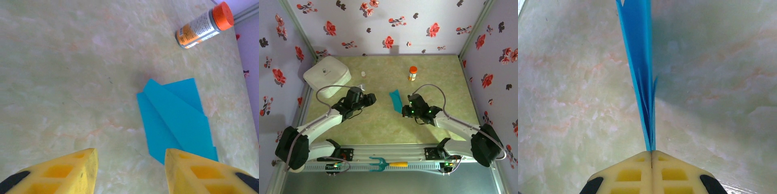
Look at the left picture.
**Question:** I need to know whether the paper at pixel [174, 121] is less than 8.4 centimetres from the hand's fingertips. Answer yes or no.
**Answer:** No.

